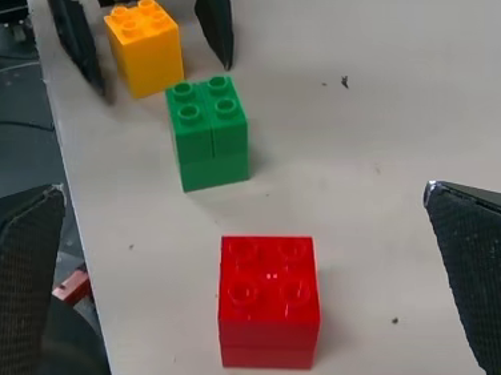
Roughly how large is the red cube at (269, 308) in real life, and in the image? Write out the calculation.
Real size ≈ 4.4 cm
Opposite edges: (269, 237), (269, 366)
Apparent size = 366 - 237 = 129 px
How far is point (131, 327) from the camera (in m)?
0.194
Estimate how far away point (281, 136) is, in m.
0.258
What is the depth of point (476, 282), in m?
0.084
